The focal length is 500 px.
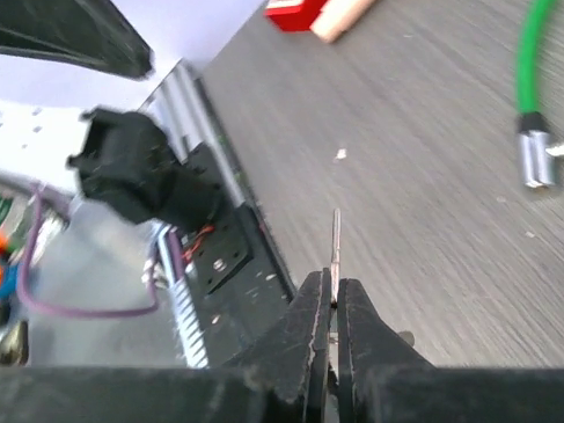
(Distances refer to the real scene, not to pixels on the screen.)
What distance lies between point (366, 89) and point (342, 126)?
0.042 m

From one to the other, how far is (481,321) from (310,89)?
313 mm

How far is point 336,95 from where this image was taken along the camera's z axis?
0.499 meters

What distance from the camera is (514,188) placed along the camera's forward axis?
1.077 ft

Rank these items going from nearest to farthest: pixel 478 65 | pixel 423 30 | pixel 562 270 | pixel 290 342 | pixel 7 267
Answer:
pixel 290 342
pixel 562 270
pixel 478 65
pixel 423 30
pixel 7 267

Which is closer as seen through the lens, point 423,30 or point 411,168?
point 411,168

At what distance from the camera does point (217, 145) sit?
608 millimetres

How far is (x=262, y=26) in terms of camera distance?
0.656 m

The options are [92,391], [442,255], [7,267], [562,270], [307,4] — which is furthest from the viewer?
[7,267]

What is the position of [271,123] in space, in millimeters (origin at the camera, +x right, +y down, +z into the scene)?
(-9, -96, 557)

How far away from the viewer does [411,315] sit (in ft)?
1.134

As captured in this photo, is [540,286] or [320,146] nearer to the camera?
[540,286]

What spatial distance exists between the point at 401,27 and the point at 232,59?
0.270 m

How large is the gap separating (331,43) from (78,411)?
1.786 feet

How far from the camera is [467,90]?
15.29 inches

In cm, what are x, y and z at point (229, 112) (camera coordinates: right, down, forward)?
(-6.1, -11.9, 62.5)

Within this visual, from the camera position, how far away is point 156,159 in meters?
0.483

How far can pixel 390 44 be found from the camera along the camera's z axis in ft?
1.549

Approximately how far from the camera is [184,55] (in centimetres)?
78.0

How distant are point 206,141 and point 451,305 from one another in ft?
1.295

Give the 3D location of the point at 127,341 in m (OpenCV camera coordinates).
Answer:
(-0.171, 0.146, 0.582)

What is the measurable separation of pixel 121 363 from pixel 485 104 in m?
0.464

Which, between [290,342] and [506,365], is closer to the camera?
[290,342]
